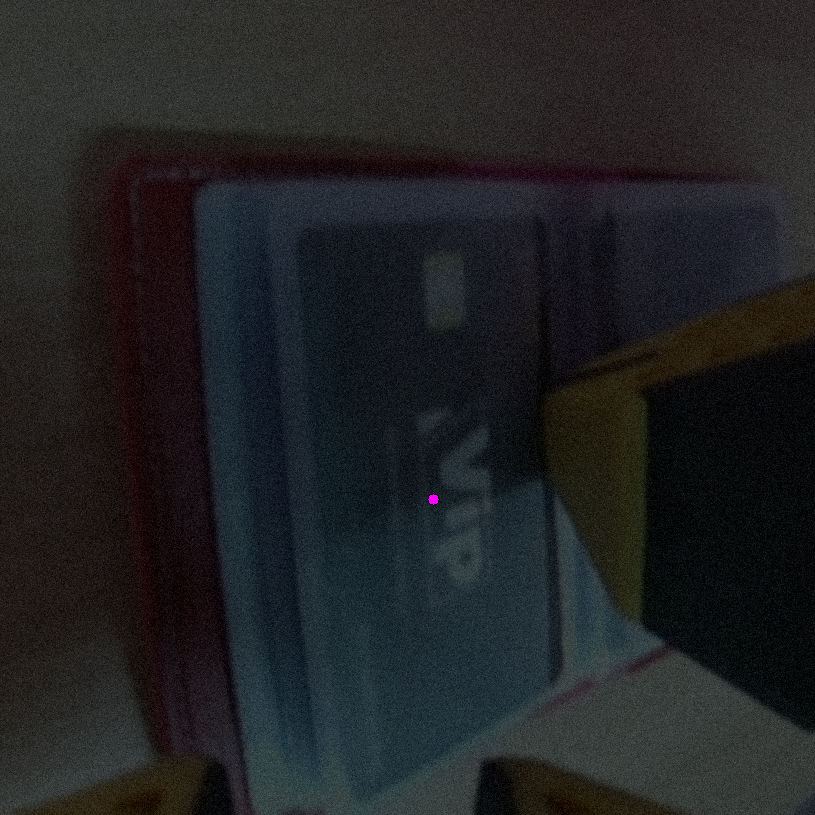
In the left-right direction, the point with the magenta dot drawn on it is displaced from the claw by 0.5in right.
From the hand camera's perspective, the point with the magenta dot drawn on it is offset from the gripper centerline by 0.3in up.
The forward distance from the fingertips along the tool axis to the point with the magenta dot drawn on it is 1.9in.
